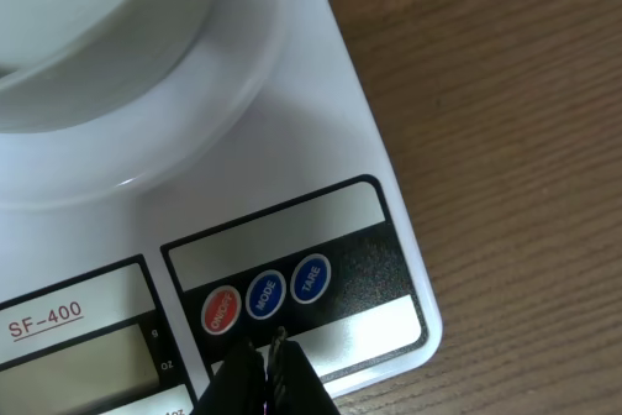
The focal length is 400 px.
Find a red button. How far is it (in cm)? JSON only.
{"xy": [221, 310], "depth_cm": 12.0}
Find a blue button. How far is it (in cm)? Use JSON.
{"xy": [267, 294], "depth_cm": 12.0}
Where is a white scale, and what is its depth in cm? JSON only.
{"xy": [363, 185], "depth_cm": 12.0}
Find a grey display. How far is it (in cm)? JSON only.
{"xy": [67, 378], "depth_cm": 12.0}
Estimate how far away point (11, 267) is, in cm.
11.9
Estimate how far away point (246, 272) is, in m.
0.120
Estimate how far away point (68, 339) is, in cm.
11.9
